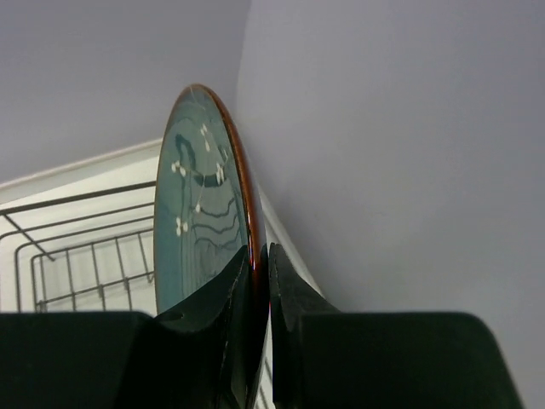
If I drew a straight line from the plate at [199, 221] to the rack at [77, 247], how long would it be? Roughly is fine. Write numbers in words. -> thirty-three centimetres
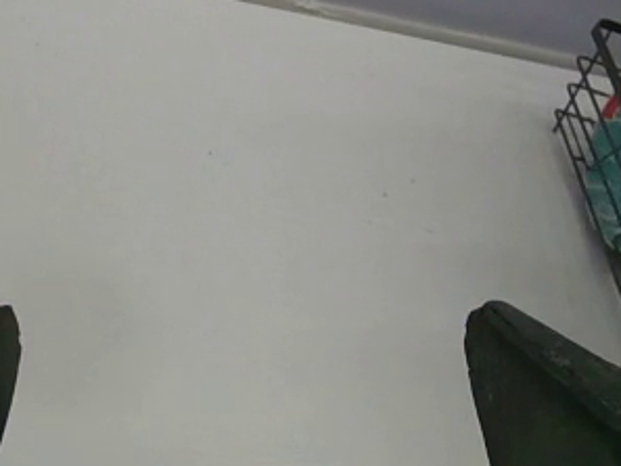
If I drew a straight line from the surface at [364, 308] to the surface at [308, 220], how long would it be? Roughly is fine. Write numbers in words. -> eight centimetres
